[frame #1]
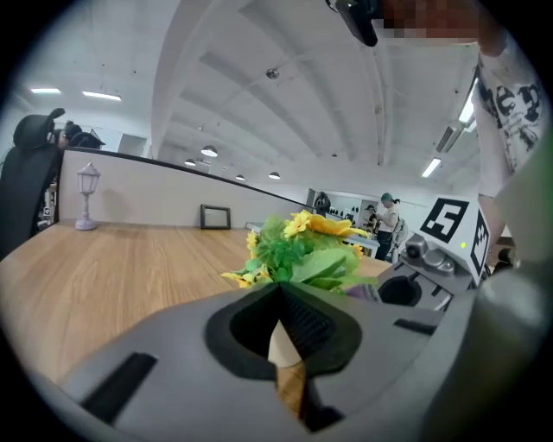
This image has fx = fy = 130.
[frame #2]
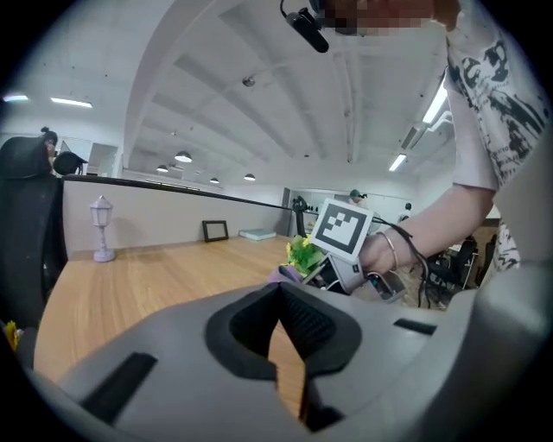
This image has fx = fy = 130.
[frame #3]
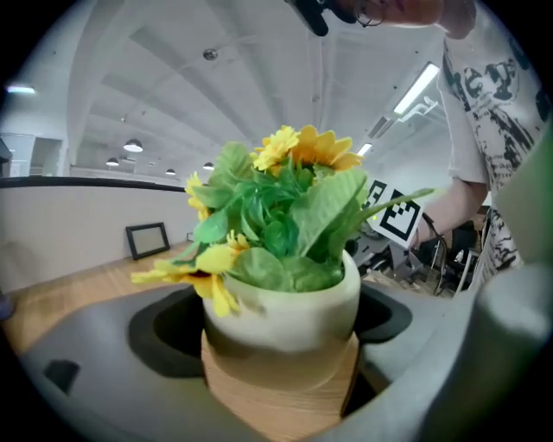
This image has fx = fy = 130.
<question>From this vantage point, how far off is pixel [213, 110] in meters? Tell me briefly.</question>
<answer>That's 2.87 meters.</answer>
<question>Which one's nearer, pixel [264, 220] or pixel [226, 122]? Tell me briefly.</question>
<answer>It looks like pixel [264, 220] is nearer.</answer>
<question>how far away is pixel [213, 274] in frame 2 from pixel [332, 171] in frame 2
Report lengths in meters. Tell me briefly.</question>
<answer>They're about 5.95 meters apart.</answer>
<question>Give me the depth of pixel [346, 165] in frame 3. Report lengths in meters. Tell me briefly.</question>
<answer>About 0.09 meters.</answer>
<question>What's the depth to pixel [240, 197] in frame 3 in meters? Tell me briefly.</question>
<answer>It's 0.08 meters away.</answer>
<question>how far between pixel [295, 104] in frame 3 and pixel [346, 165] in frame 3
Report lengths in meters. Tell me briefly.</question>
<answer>Somewhere around 4.00 meters.</answer>
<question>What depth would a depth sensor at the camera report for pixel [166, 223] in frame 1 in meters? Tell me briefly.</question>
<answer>0.44 meters or so.</answer>
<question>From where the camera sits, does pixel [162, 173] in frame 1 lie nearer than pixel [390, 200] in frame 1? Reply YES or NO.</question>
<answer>YES.</answer>
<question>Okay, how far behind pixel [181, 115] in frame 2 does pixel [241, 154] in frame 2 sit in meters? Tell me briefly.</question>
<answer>Depth difference is 2.75 meters.</answer>
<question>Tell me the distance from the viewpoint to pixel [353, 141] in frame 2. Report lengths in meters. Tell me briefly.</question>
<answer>3.38 meters from the camera.</answer>
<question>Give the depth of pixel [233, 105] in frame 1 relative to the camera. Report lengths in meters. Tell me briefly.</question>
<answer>2.89 meters.</answer>
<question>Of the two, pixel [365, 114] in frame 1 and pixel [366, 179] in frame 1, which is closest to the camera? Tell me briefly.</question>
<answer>That would be pixel [365, 114] in frame 1.</answer>
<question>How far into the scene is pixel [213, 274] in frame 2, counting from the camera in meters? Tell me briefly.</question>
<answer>Roughly 0.34 meters.</answer>
